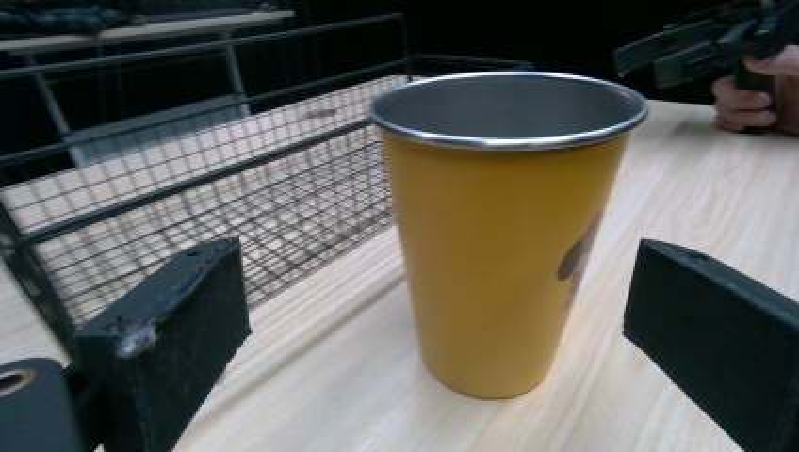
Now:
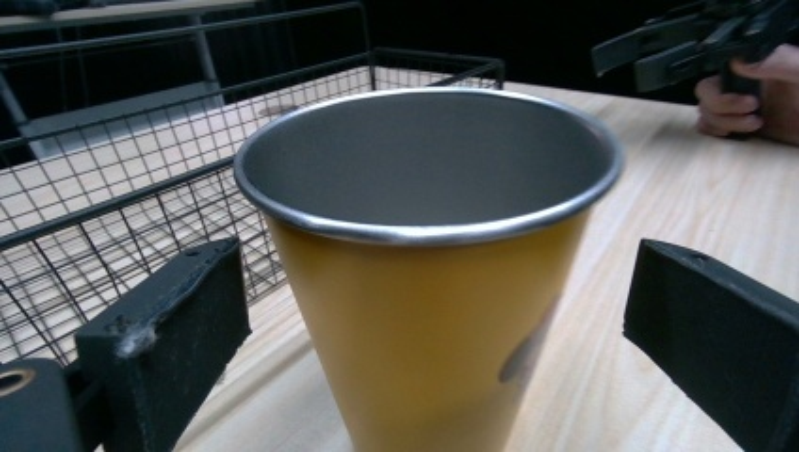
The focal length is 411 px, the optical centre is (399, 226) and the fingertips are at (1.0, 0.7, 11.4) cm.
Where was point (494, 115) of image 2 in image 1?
[535, 91]
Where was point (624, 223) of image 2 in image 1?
[648, 201]
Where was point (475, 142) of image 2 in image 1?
[519, 113]
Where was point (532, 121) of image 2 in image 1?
[568, 93]
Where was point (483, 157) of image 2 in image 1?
[526, 125]
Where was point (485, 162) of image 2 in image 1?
[527, 130]
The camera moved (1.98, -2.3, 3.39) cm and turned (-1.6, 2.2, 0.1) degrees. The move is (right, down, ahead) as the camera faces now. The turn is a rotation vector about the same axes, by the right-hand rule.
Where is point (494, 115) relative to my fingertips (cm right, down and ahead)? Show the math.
In image 1: (535, 91)
Lens distortion: small
Corrected for the turn = (535, 91) rotated by (1.6, -2.2, -0.1) degrees = (519, 80)
Shift in y = 80 − 115 = -35 px
Pixels from centre = 80 − 226 = -146 px
Depth = (focal length × move down − pixels from centre × move ahead) / shift = (411 × (-2.3) − (-146) × 3.39) / (-35) = (-945.3 − (-494.94)) / (-35) = -450.36 / (-35) = 12.9 cm
Right of the camera = (x − centre x) × depth / focal length = (494 − 399) × 12.9 / 411 = 3.0 cm
Down from the camera = (y − centre y) × depth / focal length = (115 − 226) × 12.9 / 411 = -3.5 cm
Offset = (right, down, depth) − fingertips = (3.0, -3.5, 12.9) − (1.0, 0.7, 11.4) = (2.0, -4.2, 1.5) cm
Would the fingertips close on that exact spot? no
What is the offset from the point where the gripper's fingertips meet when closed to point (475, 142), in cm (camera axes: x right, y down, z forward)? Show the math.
In image 1: (519, 113)
Lens distortion: small
Corrected for the turn = (519, 113) rotated by (1.6, -2.2, -0.1) degrees = (503, 102)
Shift in y = 102 − 142 = -40 px
Pixels from centre = 102 − 226 = -124 px
Depth = (focal length × move down − pixels from centre × move ahead) / shift = (411 × (-2.3) − (-124) × 3.39) / (-40) = (-945.3 − (-420.36)) / (-40) = -524.94 / (-40) = 13.1 cm
Right of the camera = (x − centre x) × depth / focal length = (475 − 399) × 13.1 / 411 = 2.4 cm
Down from the camera = (y − centre y) × depth / focal length = (142 − 226) × 13.1 / 411 = -2.7 cm
Offset = (right, down, depth) − fingertips = (2.4, -2.7, 13.1) − (1.0, 0.7, 11.4) = (1.4, -3.4, 1.7) cm
Would the fingertips close on that exact spot? no
